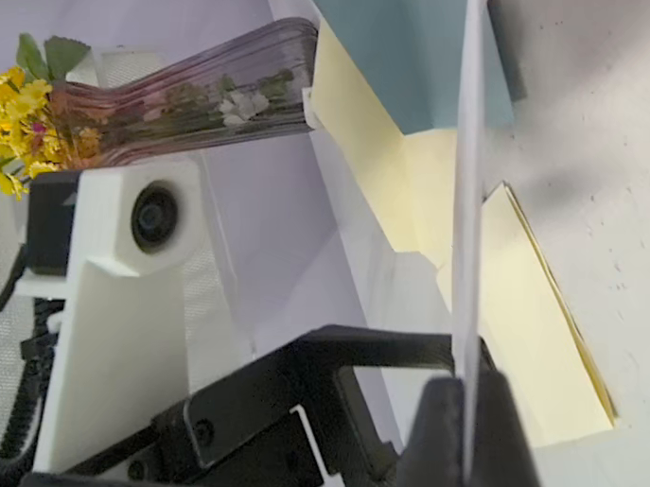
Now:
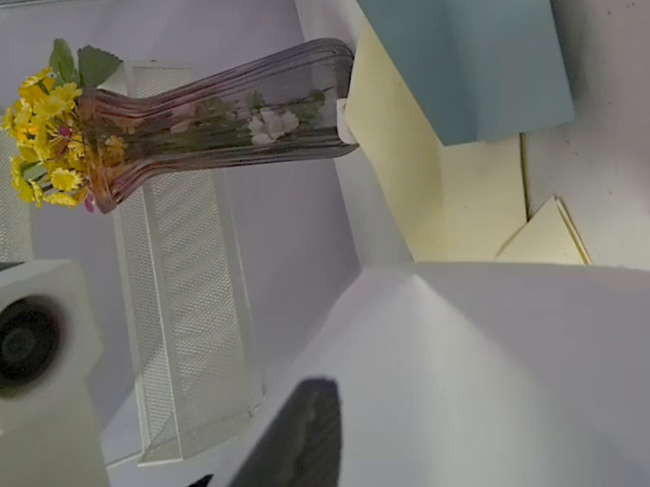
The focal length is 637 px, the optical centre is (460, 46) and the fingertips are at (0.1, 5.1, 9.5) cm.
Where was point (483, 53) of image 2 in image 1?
[433, 53]
